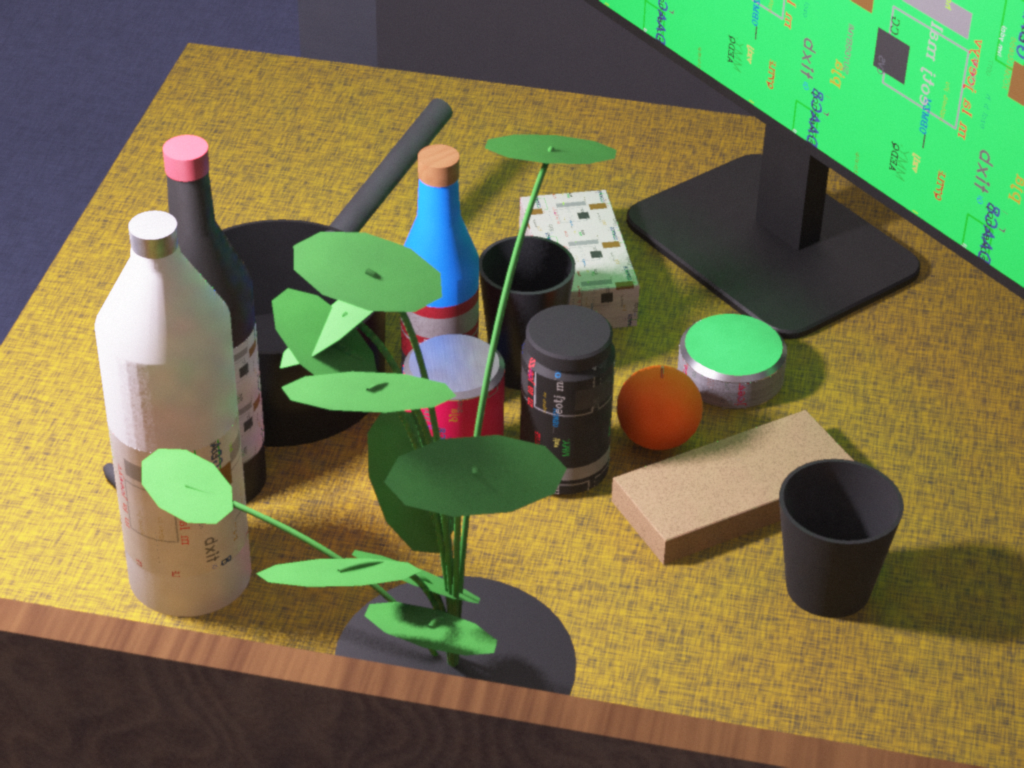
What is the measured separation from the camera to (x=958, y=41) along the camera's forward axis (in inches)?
64.86

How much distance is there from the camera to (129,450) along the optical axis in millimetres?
1505

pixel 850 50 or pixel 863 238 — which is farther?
pixel 863 238

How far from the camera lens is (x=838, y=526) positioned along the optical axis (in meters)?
1.632

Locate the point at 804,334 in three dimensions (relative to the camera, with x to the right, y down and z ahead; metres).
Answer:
(0.240, -0.041, 1.844)

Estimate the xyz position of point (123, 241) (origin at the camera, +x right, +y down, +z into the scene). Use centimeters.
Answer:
(-33.4, -12.2, 193.4)

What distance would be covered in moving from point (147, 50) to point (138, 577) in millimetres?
2122

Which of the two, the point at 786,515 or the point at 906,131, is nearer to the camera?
the point at 786,515

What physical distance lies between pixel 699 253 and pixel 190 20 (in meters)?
1.923

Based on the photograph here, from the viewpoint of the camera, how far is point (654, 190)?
2003 millimetres

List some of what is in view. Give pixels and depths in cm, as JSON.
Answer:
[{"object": "cup", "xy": [836, 514], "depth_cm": 162.7}, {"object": "box", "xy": [591, 250], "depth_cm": 186.2}]

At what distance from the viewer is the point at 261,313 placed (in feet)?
6.076

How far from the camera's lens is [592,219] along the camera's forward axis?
1.895 meters

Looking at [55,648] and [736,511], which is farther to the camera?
[736,511]

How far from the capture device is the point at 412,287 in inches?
48.16

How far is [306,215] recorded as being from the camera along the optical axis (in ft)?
6.452

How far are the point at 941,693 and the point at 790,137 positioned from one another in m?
0.519

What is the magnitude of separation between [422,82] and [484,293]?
45.1 cm
